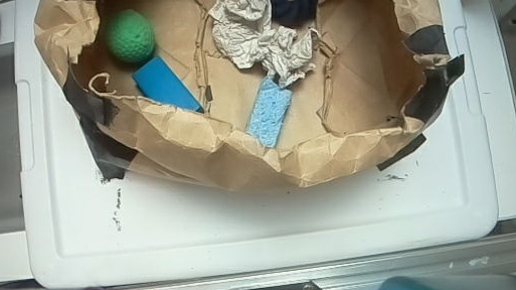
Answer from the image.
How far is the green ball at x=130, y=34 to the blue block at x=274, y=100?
12.5 centimetres
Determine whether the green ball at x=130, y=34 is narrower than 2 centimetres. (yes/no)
no
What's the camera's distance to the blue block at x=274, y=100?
27.2 centimetres
